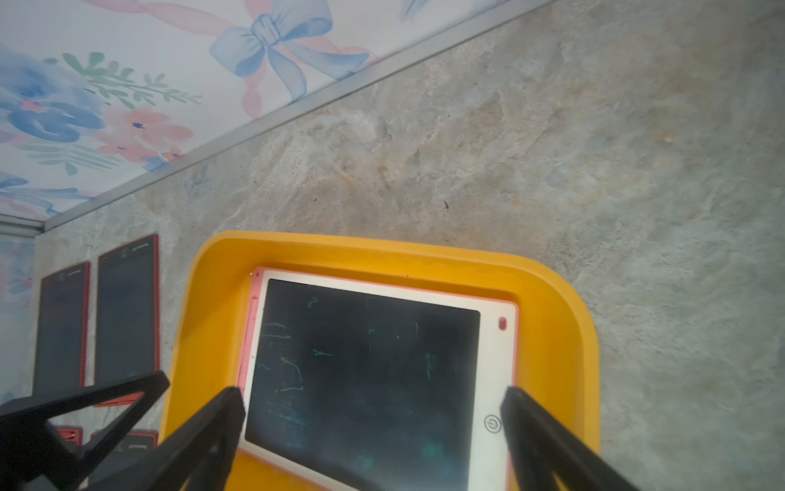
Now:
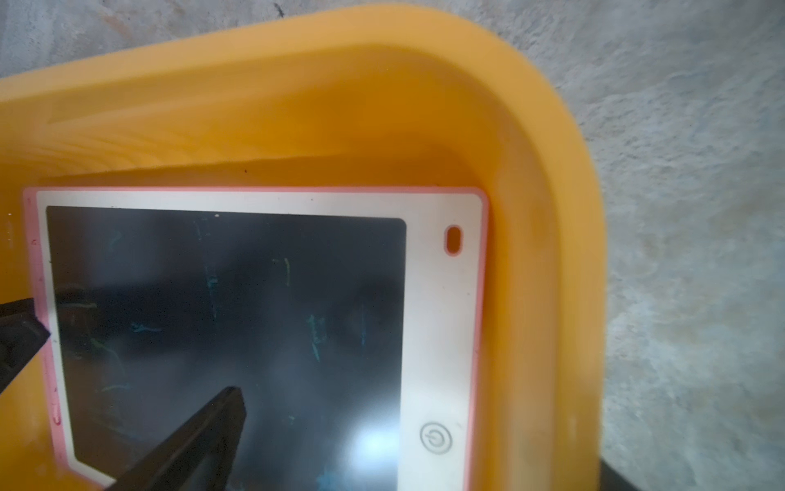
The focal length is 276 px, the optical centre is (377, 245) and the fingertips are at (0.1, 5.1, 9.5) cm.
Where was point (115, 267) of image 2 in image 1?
[308, 317]
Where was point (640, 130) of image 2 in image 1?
[644, 326]
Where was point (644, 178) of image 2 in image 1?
[645, 353]
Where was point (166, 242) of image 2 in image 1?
[346, 307]
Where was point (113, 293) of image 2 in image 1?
[303, 331]
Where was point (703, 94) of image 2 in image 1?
[679, 318]
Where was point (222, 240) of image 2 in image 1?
[380, 310]
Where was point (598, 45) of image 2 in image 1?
[623, 276]
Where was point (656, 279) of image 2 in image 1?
[650, 413]
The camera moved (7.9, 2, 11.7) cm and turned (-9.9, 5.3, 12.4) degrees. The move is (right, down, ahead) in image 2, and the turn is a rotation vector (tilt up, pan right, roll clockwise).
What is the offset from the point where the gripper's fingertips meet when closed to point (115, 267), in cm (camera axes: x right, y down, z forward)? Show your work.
Match in image 1: (308, 317)
Lens distortion: small
With the camera's turn undone = (308, 317) rotated by (9.9, -5.3, -12.4) degrees = (295, 285)
Disparity in x = 295 − 115 = 180 px
Pixels from centre = 295 − 377 = -82 px
Depth = (focal length × move right − pixels from centre × move ahead) / disparity = (276 × 7.9 − (-82) × 11.7) / 180 = (2180.4 − (-959.4)) / 180 = 3139.8 / 180 = 17.4 cm
Right of the camera = (x − centre x) × depth / focal length = (115 − 377) × 17.4 / 276 = -16.5 cm
Down from the camera = (y − centre y) × depth / focal length = (267 − 245) × 17.4 / 276 = 1.4 cm
From the fingertips = (right, down, depth) − fingertips = (-16.5, 1.4, 17.4) − (0.1, 5.1, 9.5) = (-16.6, -3.7, 7.9) cm
If I closed now, would that point be between the fingertips? no
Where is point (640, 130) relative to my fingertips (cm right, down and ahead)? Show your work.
Match in image 1: (644, 326)
Lens distortion: small, but non-square pixels can throw off triangulation
Estimated depth ≈ 11.1 cm
Right of the camera ≈ 10.6 cm
Down from the camera ≈ -4.3 cm
From the fingertips = (right, down, depth) − fingertips = (10.6, -4.3, 11.1) − (0.1, 5.1, 9.5) = (10.5, -9.4, 1.6) cm
If I closed now, would that point be between the fingertips? no
